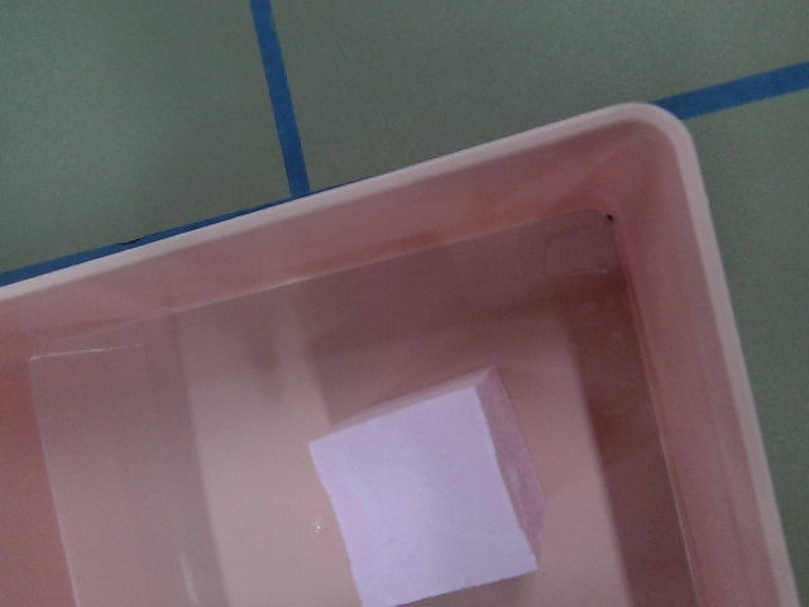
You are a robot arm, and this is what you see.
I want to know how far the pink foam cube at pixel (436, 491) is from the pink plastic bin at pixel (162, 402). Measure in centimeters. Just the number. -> 16.3
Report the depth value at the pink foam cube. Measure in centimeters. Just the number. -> 19.1
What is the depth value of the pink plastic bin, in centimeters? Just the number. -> 28.8
